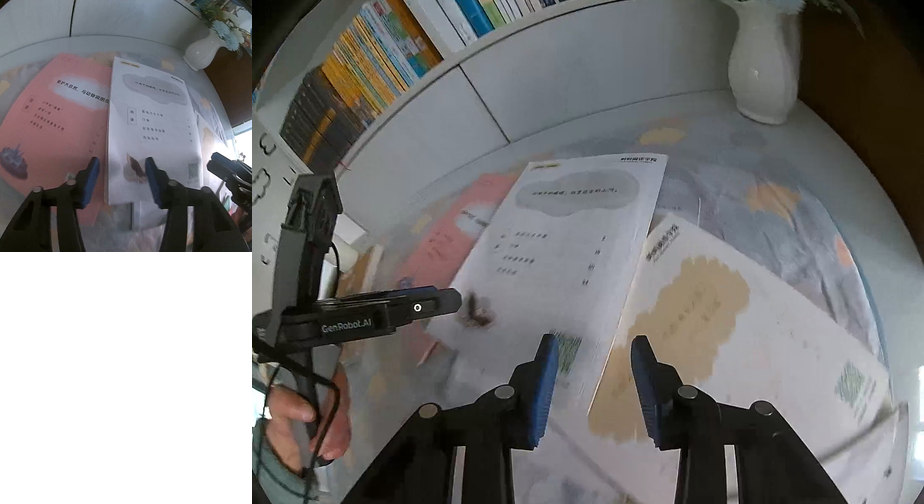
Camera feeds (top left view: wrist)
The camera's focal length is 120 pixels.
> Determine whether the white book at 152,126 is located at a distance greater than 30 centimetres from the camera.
no
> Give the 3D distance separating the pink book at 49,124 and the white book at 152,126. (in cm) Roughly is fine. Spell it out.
thirteen centimetres
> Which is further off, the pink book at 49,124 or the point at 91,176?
the pink book at 49,124
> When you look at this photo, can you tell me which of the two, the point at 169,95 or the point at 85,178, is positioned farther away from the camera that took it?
the point at 169,95
